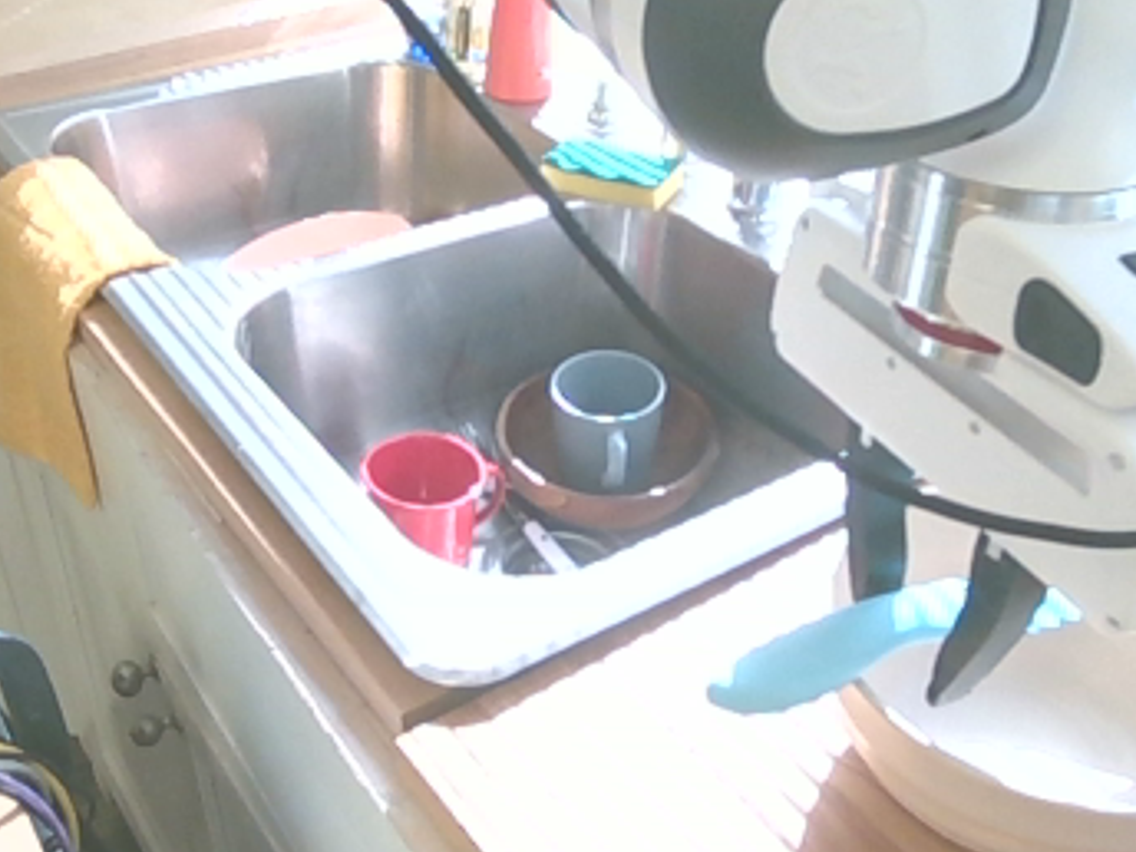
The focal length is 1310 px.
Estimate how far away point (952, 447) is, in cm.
43.9
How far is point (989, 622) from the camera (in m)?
0.454
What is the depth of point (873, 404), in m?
0.478
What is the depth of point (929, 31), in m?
0.315
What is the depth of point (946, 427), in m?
0.441
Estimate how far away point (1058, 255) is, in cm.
36.5
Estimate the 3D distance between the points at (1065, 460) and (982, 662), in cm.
10.7
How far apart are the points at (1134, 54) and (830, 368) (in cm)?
17.6
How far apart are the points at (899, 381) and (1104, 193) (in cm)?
10.9
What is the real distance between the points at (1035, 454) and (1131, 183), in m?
0.085
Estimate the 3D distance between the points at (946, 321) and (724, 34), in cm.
14.6
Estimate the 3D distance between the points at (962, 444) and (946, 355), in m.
0.030
